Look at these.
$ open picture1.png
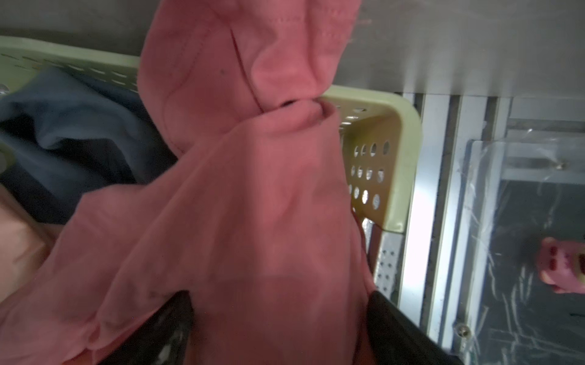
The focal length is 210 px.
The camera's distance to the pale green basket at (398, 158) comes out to 10.6 cm.
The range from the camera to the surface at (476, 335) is 19.1 cm.
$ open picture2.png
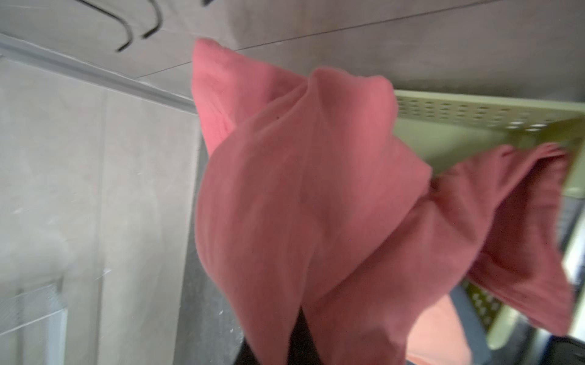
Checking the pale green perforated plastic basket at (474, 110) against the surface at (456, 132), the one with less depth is the pale green perforated plastic basket at (474, 110).
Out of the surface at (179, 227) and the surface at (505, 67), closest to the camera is the surface at (505, 67).
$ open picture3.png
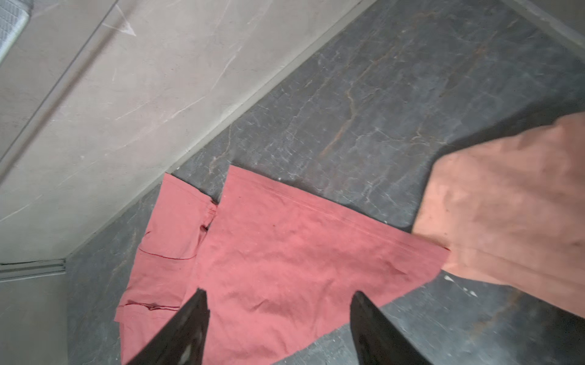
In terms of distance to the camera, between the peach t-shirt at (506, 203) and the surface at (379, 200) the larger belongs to the surface at (379, 200).
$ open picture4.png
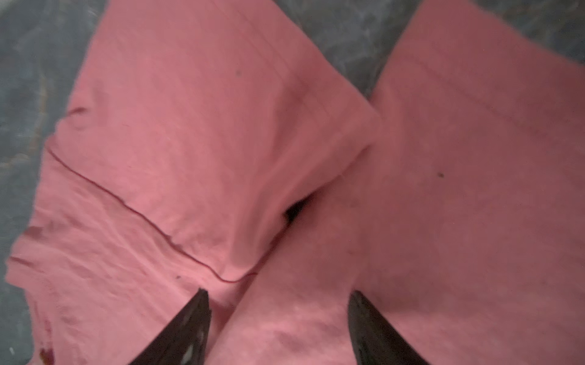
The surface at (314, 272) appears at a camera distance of 11.3 cm.
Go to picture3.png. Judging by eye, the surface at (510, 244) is 18.6 cm from the camera.
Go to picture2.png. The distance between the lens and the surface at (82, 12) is 23.1 cm.
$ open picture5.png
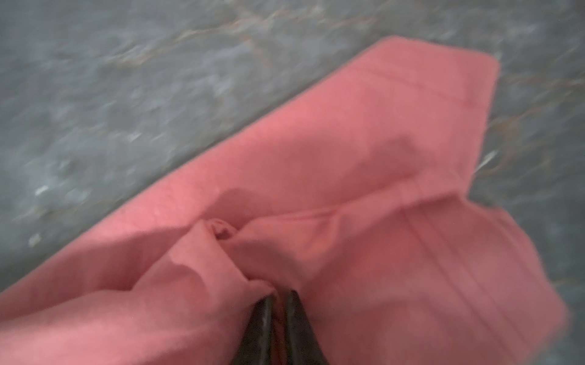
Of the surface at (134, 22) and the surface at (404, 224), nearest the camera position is the surface at (404, 224).
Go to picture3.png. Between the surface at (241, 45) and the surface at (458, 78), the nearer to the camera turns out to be the surface at (458, 78).
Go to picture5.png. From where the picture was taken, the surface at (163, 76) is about 11.4 cm away.
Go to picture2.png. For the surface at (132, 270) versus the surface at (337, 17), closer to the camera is the surface at (337, 17).
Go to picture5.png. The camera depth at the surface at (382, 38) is 10.8 cm.
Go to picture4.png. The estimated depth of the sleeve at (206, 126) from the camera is 12.3 cm.
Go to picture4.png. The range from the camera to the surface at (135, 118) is 13.9 cm.
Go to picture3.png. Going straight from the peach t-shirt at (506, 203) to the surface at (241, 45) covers 39.6 cm.
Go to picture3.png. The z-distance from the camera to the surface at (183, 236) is 43.3 cm.
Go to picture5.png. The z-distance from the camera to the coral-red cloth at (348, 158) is 9.9 cm.
